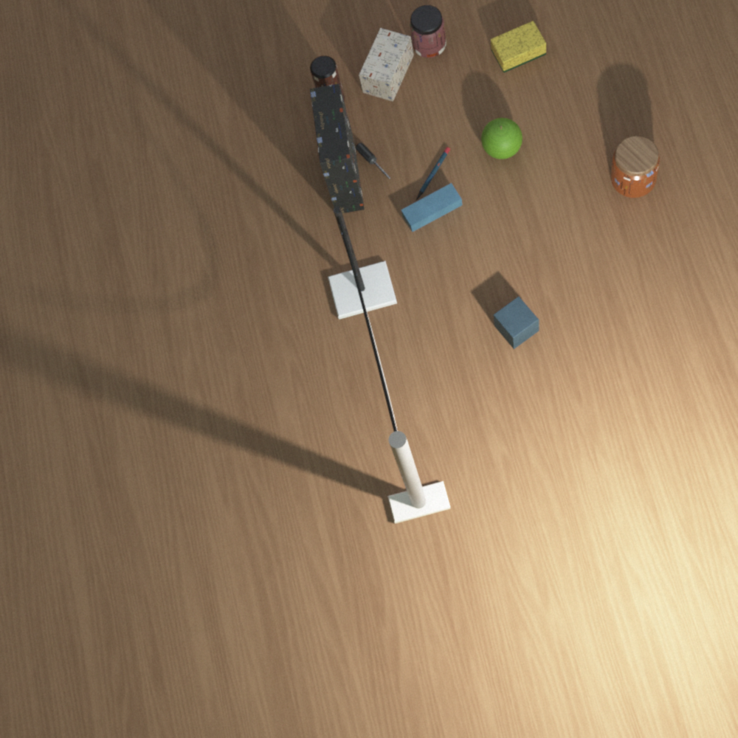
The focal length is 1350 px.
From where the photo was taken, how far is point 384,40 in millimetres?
2778

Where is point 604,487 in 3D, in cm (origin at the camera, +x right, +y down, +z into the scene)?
(43.2, 21.7, 247.8)

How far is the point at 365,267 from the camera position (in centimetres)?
267.0

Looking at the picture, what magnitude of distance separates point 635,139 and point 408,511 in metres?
0.836

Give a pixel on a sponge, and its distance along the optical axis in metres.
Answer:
(518,46), 2.770 metres

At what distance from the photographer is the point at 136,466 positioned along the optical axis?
2602 mm

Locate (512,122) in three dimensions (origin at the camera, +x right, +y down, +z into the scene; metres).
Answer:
(0.285, -0.488, 2.683)

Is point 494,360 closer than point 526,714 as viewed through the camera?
No

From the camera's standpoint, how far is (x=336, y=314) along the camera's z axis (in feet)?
8.728

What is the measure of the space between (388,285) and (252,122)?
0.488 meters

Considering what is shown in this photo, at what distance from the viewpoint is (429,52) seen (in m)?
2.809

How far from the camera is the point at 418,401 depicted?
2.578 meters

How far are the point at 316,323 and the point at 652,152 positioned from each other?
0.725 metres

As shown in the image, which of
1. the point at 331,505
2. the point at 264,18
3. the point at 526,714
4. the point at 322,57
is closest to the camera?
the point at 526,714

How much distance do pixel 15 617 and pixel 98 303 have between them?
0.639 meters

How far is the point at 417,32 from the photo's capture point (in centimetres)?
275.5

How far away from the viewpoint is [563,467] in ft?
8.203

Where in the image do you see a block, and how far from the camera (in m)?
(432,207), 2.683 m

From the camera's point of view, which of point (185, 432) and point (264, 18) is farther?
point (264, 18)
